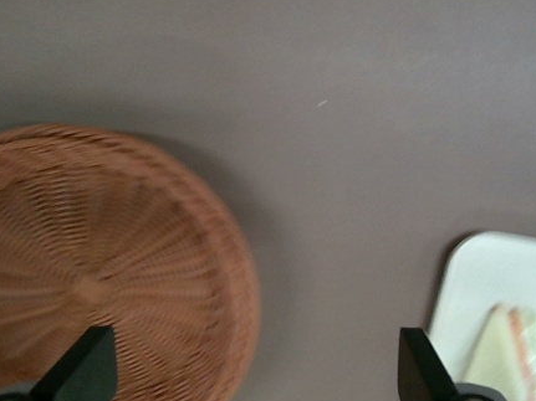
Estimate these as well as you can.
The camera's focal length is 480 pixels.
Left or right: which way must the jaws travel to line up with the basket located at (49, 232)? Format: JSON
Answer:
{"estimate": "left"}
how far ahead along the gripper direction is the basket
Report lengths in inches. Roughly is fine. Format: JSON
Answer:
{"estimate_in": 10}
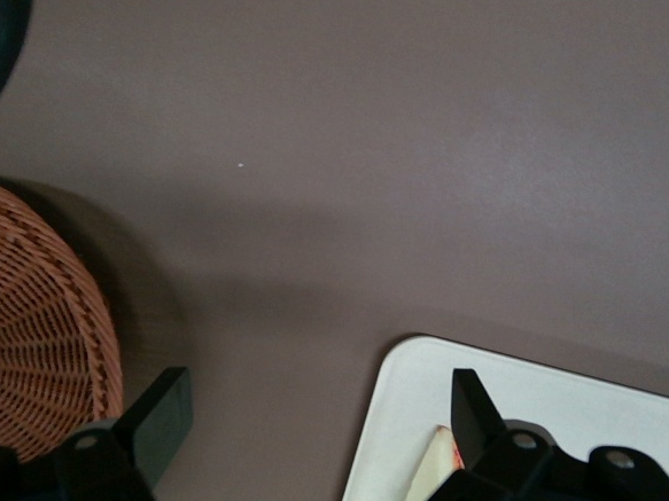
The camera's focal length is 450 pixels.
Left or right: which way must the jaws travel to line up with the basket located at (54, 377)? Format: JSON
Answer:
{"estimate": "left"}
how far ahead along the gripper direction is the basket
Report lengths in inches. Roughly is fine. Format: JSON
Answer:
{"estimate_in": 6}
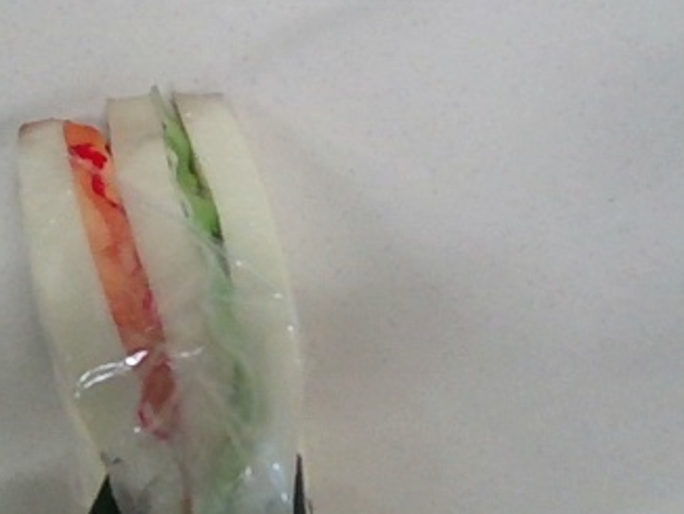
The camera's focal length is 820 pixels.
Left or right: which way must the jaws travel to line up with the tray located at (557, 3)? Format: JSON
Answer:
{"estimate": "right"}
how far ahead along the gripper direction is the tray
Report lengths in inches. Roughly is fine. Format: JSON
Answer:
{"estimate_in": 2}
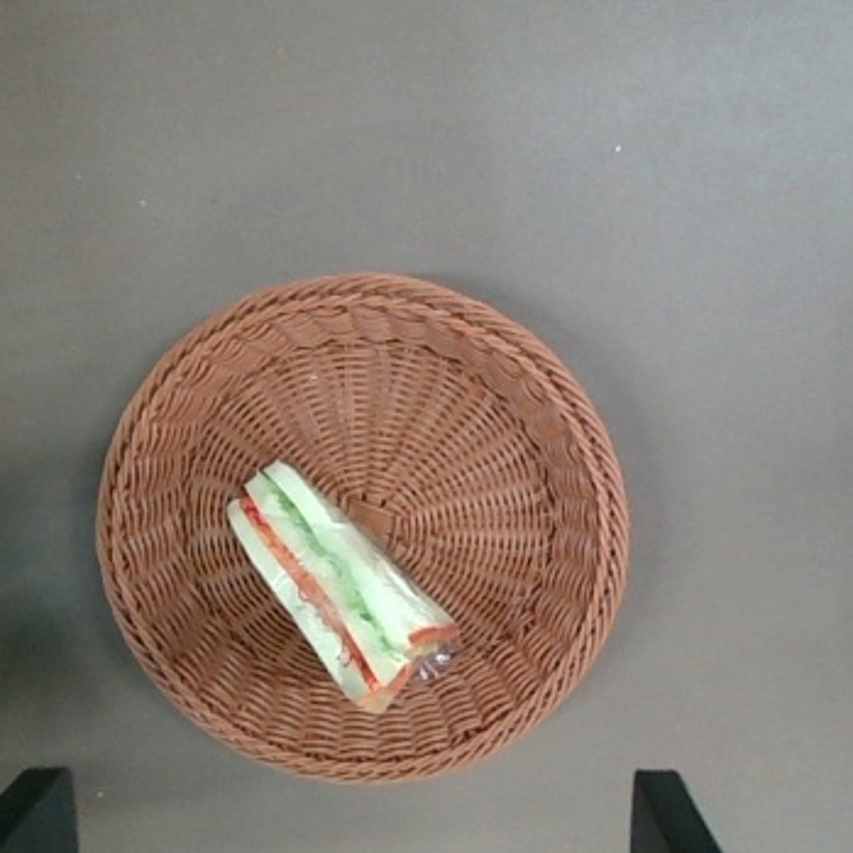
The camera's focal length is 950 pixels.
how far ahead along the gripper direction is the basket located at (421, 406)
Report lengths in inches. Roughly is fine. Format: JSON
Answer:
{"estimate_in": 15}
